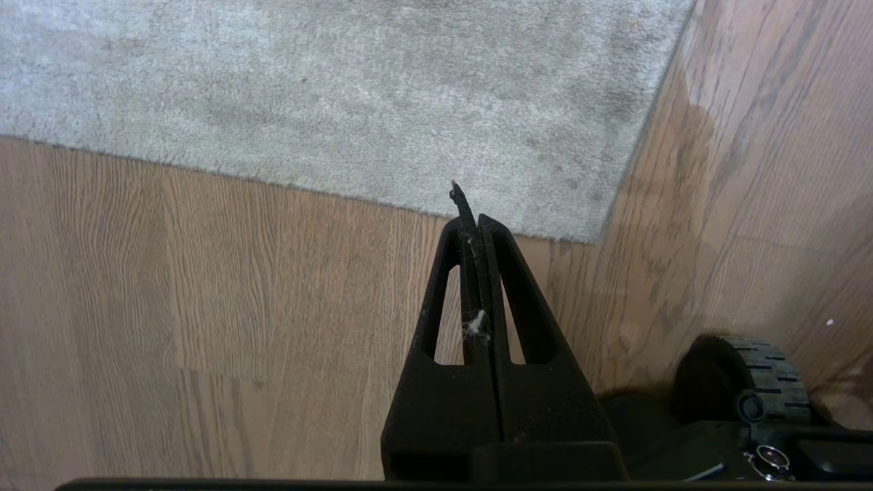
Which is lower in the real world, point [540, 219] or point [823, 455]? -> It's point [540, 219].
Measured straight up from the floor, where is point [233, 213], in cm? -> It's 0.0 centimetres up.
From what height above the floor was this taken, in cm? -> The camera is at 47.0 centimetres.
